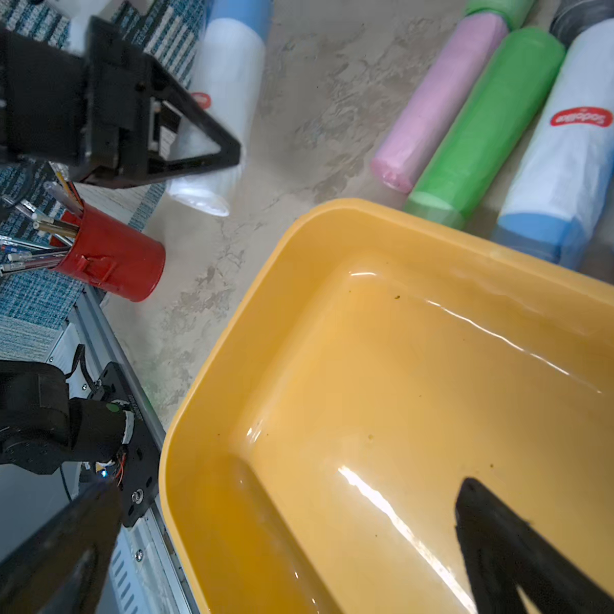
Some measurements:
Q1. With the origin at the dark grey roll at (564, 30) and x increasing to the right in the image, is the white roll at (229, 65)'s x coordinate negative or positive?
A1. negative

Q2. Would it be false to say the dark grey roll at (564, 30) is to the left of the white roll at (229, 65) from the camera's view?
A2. yes

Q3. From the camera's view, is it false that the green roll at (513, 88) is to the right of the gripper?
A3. no

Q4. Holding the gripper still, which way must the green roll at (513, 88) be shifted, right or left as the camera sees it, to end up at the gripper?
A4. left

